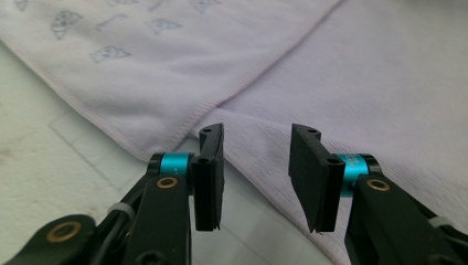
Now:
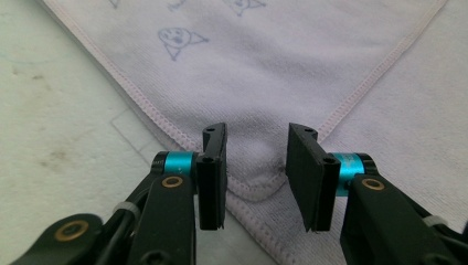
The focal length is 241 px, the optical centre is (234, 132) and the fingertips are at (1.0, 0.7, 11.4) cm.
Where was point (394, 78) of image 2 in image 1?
[279, 72]
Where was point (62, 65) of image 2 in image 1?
[11, 86]
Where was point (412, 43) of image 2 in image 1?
[296, 44]
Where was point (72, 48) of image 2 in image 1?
[21, 71]
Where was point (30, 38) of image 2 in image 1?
out of view
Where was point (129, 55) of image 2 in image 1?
[69, 73]
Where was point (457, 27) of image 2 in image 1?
[337, 31]
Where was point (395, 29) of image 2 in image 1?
[283, 34]
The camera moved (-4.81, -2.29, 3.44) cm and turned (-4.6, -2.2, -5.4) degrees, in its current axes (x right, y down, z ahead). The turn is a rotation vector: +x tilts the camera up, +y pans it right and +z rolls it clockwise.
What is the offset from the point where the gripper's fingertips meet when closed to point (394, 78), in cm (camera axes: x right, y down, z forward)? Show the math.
Match in image 1: (279, 72)
Lens distortion: small
Corrected for the turn = (279, 72) rotated by (4.6, 2.2, 5.4) degrees = (296, 56)
Shift in x = 296 - 394 = -98 px
Pixels from centre = 296 - 234 = 62 px
Depth = (focal length * move right - pixels from centre * move ahead) / shift = (241 * (-4.81) - 62 * 3.44) / (-98) = (-1159.21 - 213.28) / (-98) = -1372.49 / (-98) = 14.0 cm
Right of the camera = (x - centre x) * depth / focal length = (394 - 234) * 14.0 / 241 = 9.3 cm
Down from the camera = (y - centre y) * depth / focal length = (78 - 132) * 14.0 / 241 = -3.1 cm
Offset = (right, down, depth) - fingertips = (9.3, -3.1, 14.0) - (1.0, 0.7, 11.4) = (8.3, -3.8, 2.6) cm
Is that point where the fingertips would close? no
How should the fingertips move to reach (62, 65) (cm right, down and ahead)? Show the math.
Match in image 1: (11, 86)
Lens distortion: small
Corrected for the turn = (11, 86) rotated by (4.6, 2.2, 5.4) degrees = (29, 47)
Shift in x = 29 - 62 = -33 px
Pixels from centre = 29 - 234 = -205 px
Depth = (focal length * move right - pixels from centre * move ahead) / shift = (241 * (-4.81) - (-205) * 3.44) / (-33) = (-1159.21 - (-705.2)) / (-33) = -454.01 / (-33) = 13.8 cm
Right of the camera: about -10.0 cm
Down from the camera: about -3.9 cm
Offset = (right, down, depth) - fingertips = (-10.0, -3.9, 13.8) - (1.0, 0.7, 11.4) = (-11.0, -4.6, 2.4) cm
Is that point where the fingertips would close? no
